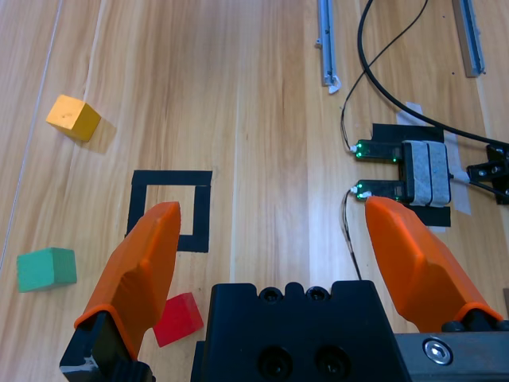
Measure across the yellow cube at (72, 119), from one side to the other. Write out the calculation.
Physical size ≈ 4.7 cm
Edges: (65, 133), (83, 101)
Size in pixels = √((83 - 65)² + (133 - 101)²) = 37 px
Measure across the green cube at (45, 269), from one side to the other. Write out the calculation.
Physical size ≈ 4.2 cm
Edges: (43, 249), (48, 287)
Size in pixels = √((48 - 43)² + (287 - 249)²) = 38 px
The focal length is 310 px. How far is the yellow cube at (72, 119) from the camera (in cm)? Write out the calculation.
Depth = focal length × physical size / size in pixels = 310 × 4.7 / 37 = 39.4 cm
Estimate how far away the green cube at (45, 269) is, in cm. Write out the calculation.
Depth = focal length × physical size / size in pixels = 310 × 4.2 / 38 = 34.3 cm
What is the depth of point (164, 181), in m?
0.397
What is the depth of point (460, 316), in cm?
8.1
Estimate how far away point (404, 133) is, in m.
0.394
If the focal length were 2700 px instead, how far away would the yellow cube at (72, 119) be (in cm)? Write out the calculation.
Depth = focal length × physical size / size in pixels = 2700 × 4.7 / 37 = 343.0 cm
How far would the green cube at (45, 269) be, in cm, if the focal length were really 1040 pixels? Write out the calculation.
Depth = focal length × physical size / size in pixels = 1040 × 4.2 / 38 = 114.9 cm
